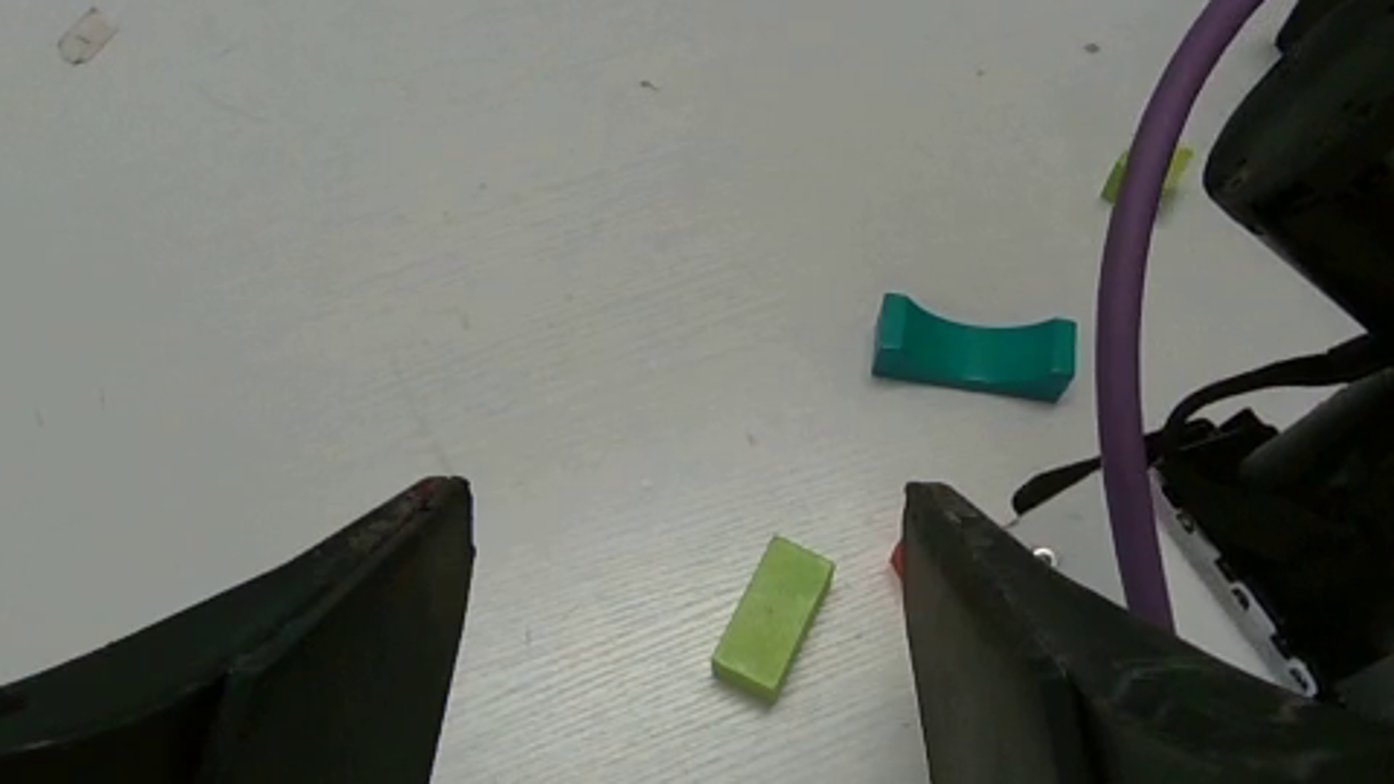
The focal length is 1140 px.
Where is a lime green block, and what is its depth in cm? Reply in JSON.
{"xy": [765, 631], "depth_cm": 38.7}
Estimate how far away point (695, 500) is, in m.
0.433
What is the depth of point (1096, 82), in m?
0.519
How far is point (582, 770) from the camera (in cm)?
39.2
